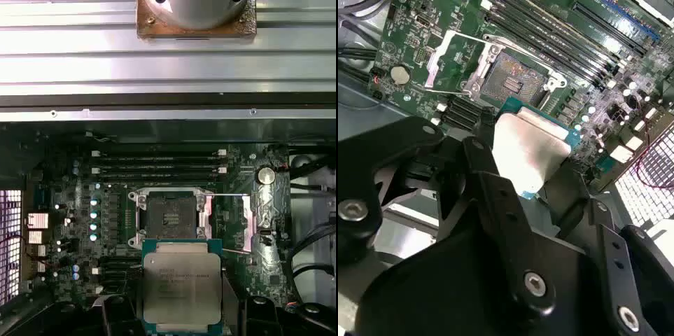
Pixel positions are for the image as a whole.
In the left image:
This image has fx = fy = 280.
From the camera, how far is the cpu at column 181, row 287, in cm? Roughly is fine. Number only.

15

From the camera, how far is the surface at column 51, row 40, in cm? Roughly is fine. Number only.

37

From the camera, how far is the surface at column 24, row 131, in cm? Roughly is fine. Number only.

25

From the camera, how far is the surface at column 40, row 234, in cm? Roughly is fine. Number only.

31

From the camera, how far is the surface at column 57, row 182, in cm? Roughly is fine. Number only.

34

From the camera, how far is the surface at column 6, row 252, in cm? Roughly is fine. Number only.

27

